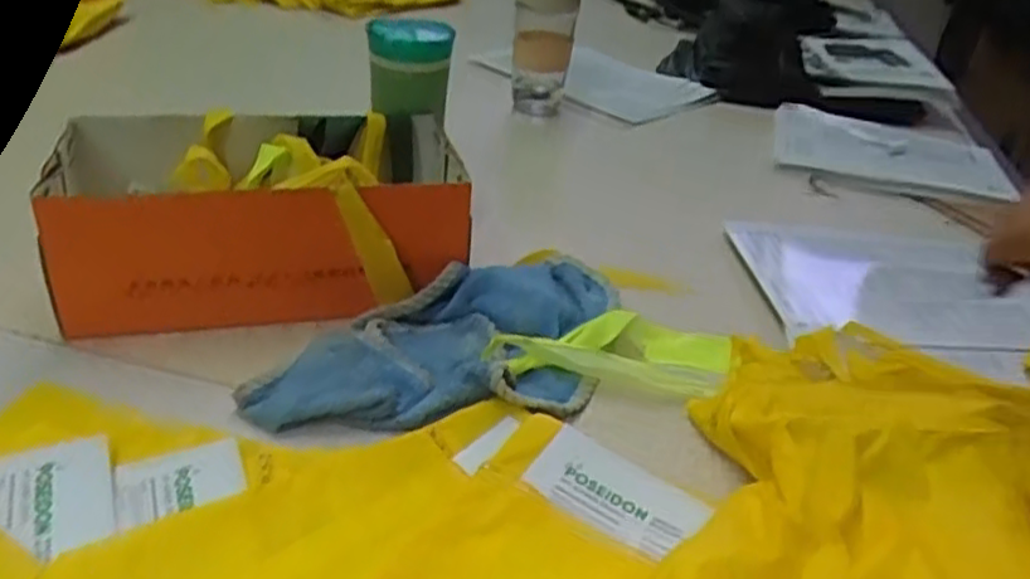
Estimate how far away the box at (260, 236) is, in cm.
64.0
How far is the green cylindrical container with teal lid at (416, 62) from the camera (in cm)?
70.4
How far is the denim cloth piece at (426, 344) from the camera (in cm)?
57.9
